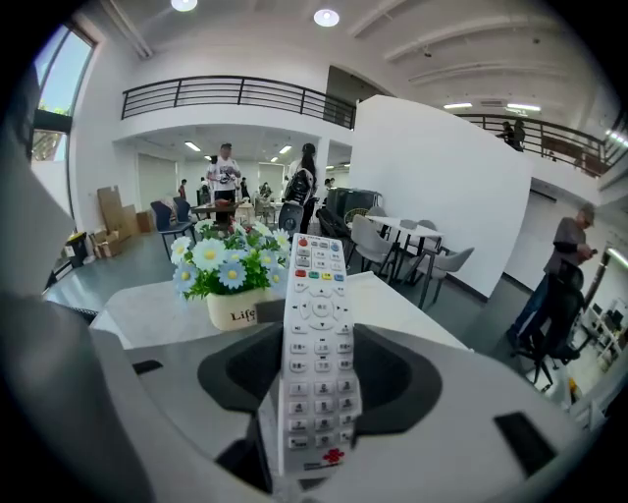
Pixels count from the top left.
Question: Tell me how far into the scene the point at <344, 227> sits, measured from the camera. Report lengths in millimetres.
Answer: about 2202mm

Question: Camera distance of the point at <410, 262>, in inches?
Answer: about 59.4in

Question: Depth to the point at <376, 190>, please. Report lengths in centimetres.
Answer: about 330.1cm

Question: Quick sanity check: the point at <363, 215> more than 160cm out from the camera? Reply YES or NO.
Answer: YES

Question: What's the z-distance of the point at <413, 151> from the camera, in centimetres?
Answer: about 228.3cm

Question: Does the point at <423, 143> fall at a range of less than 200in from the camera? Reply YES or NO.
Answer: YES

